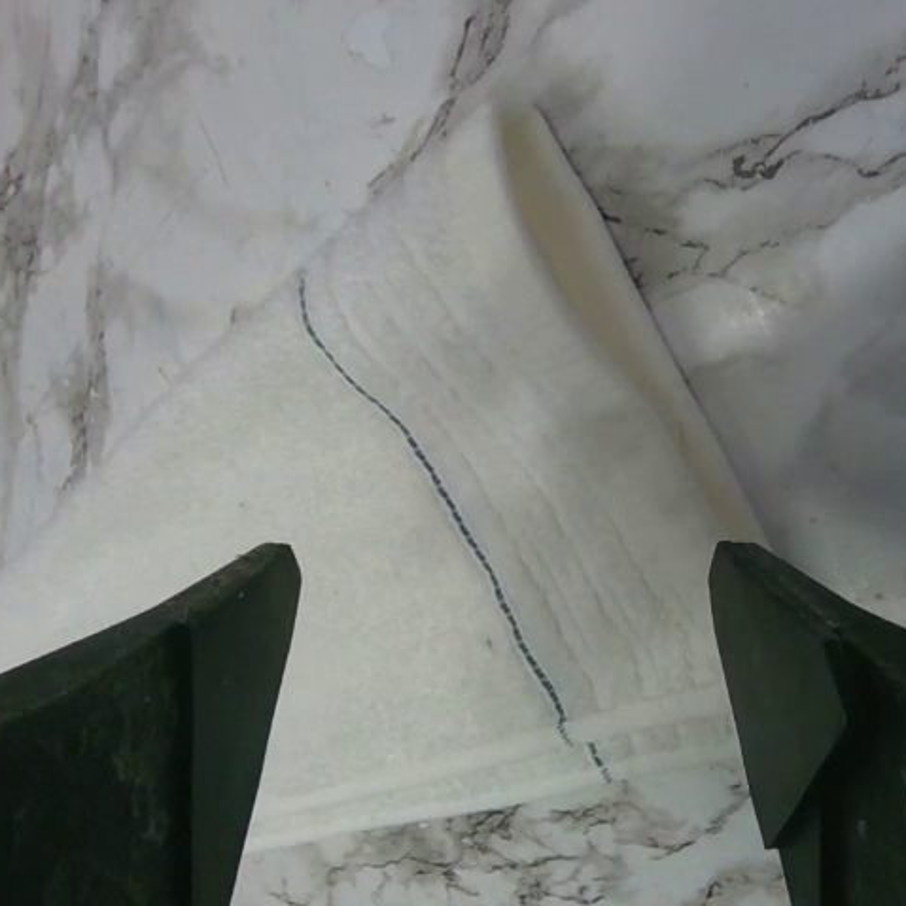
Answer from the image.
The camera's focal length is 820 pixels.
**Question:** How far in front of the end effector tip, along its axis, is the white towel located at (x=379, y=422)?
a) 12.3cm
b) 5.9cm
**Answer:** b

